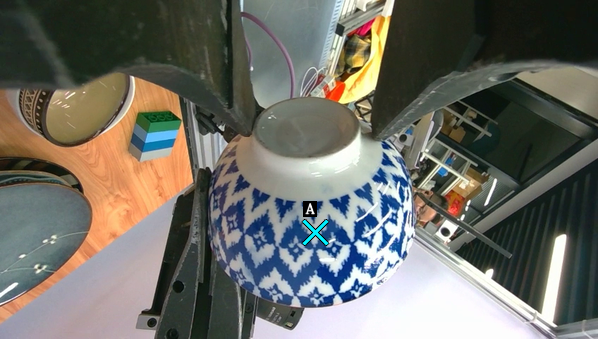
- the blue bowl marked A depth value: 119 millimeters
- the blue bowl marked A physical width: 100 millimeters
